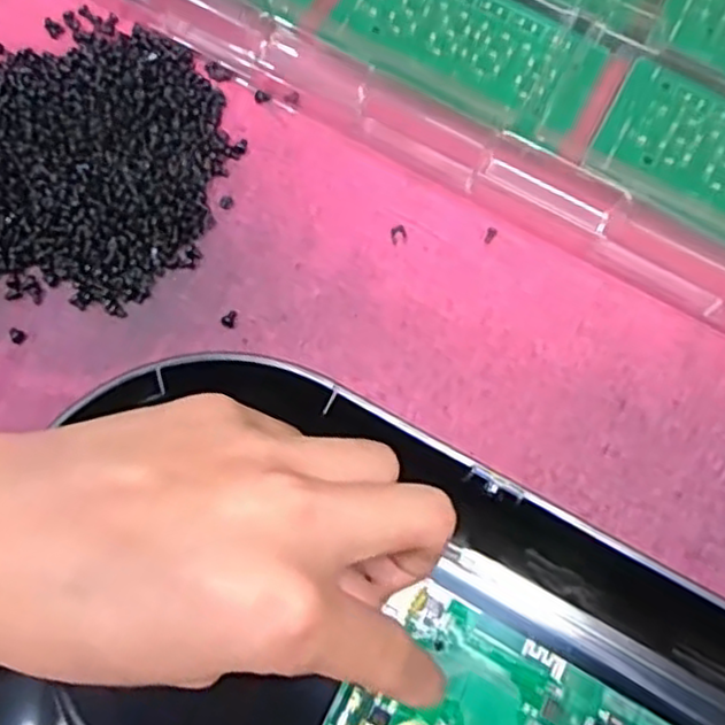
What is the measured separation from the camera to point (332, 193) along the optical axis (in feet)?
1.015

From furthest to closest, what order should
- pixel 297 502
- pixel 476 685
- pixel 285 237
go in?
pixel 285 237
pixel 476 685
pixel 297 502

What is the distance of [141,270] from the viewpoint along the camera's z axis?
293 mm

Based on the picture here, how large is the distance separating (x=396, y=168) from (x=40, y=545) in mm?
193

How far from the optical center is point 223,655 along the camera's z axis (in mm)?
195

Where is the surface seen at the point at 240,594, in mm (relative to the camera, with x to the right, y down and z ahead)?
(-30, 53, 196)

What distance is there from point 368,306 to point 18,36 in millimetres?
187

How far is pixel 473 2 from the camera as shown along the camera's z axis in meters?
0.321

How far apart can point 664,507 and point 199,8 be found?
25.6 centimetres

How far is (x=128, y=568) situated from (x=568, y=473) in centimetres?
16.1

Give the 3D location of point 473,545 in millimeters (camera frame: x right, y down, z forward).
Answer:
(35, 58, 284)

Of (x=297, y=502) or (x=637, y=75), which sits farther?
(x=637, y=75)

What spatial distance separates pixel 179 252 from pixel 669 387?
0.184 metres

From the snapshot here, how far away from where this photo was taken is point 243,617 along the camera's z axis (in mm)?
195

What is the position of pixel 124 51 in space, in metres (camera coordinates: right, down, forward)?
(-0.098, -0.128, 0.304)

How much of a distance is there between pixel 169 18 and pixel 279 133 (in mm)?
71

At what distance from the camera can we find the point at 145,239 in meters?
0.292

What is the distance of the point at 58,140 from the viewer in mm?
286

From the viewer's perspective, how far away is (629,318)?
0.310 metres

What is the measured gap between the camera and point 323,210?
30.7 cm

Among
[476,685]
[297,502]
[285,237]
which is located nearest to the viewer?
[297,502]

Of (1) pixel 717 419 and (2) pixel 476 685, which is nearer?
(2) pixel 476 685
